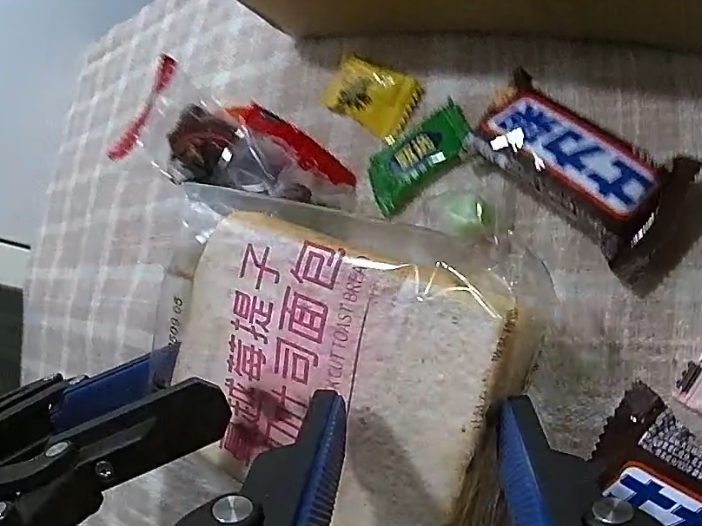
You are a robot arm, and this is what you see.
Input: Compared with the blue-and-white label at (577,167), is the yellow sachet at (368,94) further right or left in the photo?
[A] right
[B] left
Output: [B] left
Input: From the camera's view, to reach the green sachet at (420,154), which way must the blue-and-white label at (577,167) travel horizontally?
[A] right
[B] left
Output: [B] left
